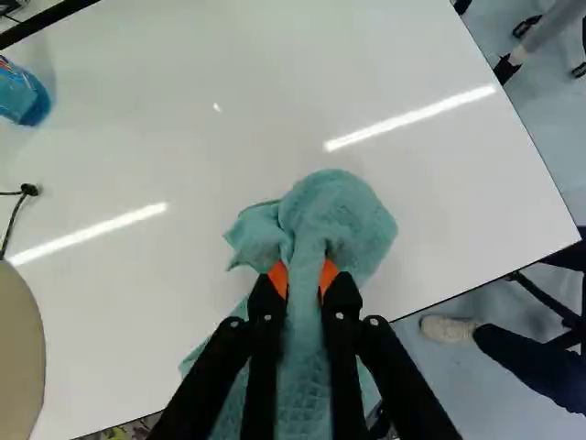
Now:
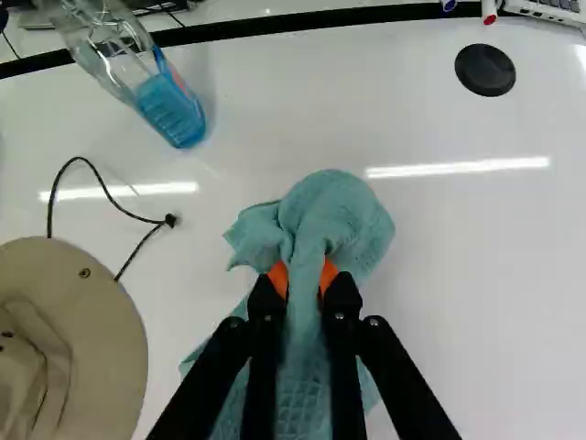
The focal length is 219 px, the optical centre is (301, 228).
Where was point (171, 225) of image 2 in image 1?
[33, 195]
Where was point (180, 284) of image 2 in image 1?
[52, 244]
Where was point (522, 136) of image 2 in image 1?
[340, 19]
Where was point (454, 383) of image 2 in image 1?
hidden
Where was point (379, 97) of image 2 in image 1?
[199, 23]
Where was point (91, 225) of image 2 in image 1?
out of view
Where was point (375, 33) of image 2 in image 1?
out of view
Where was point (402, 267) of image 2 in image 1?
[249, 169]
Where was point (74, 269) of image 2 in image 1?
out of view
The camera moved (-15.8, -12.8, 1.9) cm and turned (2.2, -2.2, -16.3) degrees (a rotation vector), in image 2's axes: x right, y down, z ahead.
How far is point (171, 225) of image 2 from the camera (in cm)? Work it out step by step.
Match in image 1: (33, 195)
Lens distortion: too large to triangulate
Depth by eye ~ 27.6 cm
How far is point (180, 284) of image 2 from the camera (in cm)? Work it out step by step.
Match in image 1: (52, 244)
Lens distortion: too large to triangulate
Depth by eye ~ 26.9 cm
